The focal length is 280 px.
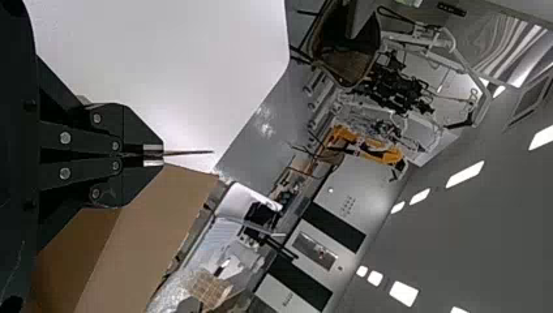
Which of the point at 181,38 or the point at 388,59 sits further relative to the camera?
the point at 388,59

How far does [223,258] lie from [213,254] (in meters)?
0.196

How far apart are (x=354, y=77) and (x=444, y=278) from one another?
10.889 ft

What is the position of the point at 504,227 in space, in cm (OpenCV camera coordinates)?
(259.4, 82.5, 319.0)

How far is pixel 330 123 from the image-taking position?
18.677 feet

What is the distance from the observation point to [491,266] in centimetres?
300.0

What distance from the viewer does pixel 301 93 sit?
139.63 inches

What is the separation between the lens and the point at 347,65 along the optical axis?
2052 mm

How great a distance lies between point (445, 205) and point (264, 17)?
590.2 cm

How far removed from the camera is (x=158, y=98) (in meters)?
0.411

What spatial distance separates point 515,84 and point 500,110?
4.609 feet

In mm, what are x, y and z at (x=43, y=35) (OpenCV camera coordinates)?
(-217, -111, 260)

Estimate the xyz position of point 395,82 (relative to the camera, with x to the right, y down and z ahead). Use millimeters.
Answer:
(1159, -709, 2738)

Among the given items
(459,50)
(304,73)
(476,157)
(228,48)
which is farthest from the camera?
(476,157)

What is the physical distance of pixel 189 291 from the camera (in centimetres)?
123.2

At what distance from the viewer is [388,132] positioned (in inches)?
155.35

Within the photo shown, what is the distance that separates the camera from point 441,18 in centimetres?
383.9

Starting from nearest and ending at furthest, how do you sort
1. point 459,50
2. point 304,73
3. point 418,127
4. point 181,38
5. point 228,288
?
1. point 181,38
2. point 228,288
3. point 304,73
4. point 459,50
5. point 418,127

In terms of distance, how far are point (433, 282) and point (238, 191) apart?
4050 mm

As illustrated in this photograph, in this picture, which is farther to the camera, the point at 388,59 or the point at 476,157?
the point at 476,157

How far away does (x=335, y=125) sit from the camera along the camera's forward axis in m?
6.429

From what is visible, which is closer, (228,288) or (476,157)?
(228,288)

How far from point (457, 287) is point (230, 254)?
3.223m
